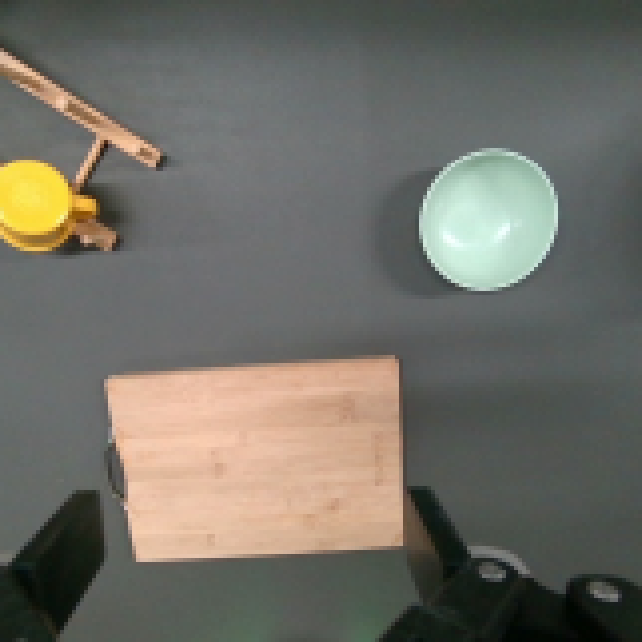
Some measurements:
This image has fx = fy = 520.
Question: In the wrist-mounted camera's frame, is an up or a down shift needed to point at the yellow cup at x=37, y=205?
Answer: up

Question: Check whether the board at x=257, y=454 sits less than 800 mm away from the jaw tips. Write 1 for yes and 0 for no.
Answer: 1

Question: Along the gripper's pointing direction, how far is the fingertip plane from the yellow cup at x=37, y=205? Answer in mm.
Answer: 304 mm

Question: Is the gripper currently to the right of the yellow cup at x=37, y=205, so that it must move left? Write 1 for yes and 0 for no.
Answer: 1

